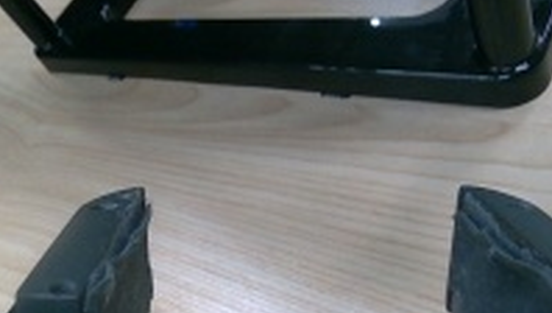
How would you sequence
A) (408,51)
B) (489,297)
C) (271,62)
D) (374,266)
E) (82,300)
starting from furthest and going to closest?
(271,62), (408,51), (374,266), (489,297), (82,300)

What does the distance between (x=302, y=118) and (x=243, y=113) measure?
0.029 m

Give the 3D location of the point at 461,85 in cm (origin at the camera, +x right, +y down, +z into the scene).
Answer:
(5.9, -2.3, 19.9)

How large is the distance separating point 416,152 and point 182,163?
96 mm

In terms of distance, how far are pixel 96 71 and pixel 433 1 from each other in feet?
0.567

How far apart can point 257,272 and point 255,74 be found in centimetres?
8.9

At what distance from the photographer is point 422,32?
0.216m

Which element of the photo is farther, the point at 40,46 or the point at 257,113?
the point at 40,46

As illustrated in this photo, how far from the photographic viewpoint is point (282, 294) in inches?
7.39

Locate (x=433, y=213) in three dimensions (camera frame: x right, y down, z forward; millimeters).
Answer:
(47, 17, 184)

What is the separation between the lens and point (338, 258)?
0.188 m

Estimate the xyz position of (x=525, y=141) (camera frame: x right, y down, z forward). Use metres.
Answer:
(0.075, -0.004, 0.186)

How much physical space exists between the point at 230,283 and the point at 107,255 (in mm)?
126

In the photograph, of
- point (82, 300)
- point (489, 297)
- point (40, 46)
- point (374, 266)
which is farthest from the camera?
point (40, 46)

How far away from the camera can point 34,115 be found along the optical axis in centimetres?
32.2

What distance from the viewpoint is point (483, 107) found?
0.201 meters

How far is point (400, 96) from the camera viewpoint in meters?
0.217

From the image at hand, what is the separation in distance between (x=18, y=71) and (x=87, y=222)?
0.313 meters

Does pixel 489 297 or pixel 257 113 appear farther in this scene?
pixel 257 113

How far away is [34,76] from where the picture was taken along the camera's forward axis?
0.350m

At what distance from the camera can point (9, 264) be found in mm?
255

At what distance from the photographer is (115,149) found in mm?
273
